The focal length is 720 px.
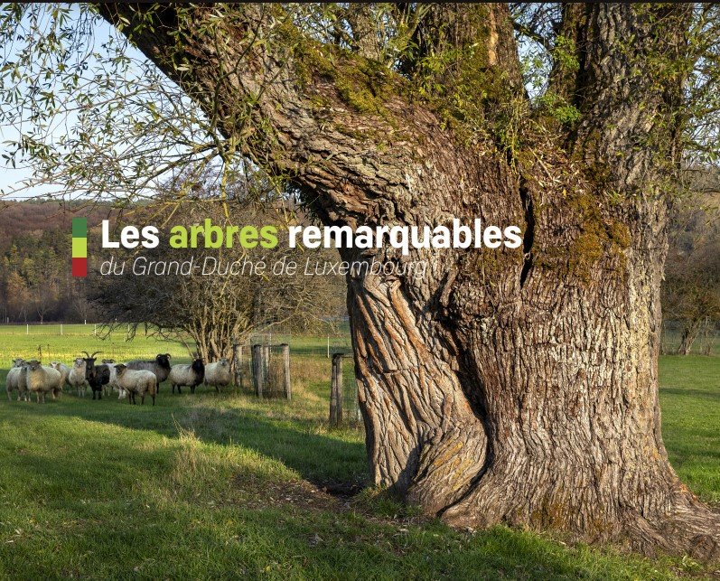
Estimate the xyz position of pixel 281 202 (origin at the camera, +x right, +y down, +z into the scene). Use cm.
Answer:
(-78, -87, 711)

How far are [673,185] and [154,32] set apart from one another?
5.34 m

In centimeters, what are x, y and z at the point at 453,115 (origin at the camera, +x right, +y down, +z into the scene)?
(99, -185, 756)

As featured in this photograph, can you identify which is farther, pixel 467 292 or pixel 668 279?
pixel 668 279

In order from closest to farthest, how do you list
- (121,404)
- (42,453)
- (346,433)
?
(42,453)
(346,433)
(121,404)

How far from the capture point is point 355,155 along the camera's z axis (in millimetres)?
6988

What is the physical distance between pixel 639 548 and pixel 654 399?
1572 mm

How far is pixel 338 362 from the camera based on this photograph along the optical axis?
1514 centimetres

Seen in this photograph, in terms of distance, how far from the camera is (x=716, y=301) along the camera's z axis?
141 feet

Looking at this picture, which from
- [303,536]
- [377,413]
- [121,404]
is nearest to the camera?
[303,536]

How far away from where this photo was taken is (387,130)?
7074 millimetres

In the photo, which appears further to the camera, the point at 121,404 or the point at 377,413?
the point at 121,404

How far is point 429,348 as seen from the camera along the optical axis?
306 inches

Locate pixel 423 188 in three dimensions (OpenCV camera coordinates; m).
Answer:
(0.64, -1.03, 7.24)

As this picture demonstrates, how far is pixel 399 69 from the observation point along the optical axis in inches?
330

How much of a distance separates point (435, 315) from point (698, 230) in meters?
34.7

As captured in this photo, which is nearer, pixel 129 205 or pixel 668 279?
pixel 129 205

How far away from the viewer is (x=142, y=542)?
634 centimetres

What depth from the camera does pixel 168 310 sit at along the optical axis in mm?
25891

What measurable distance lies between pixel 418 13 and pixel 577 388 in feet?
13.7

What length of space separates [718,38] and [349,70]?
12.6 ft

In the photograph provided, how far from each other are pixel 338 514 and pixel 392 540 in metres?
0.97

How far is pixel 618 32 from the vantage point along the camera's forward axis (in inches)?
289
